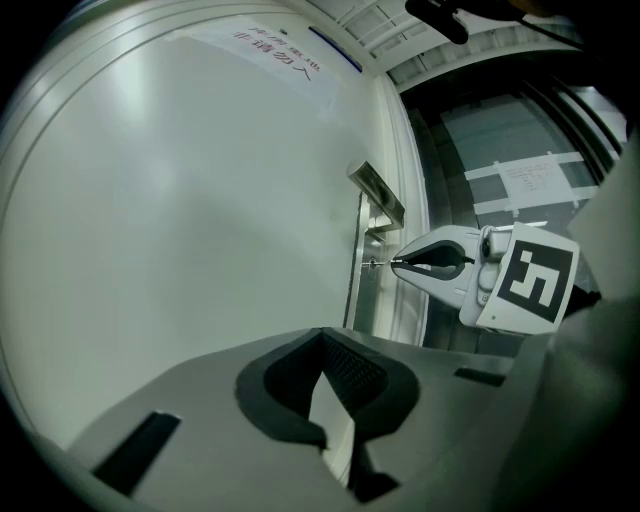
distance from point (206,286) to the key at (384,264)?
25.1 cm
Camera-to-point (244,270) range?
12.3 cm
Which one is closer to the lens, point (407,157) or the key at (384,264), in this image?
the key at (384,264)
Measure the straight-line distance from point (407,157) to point (364,299).
40.2 cm
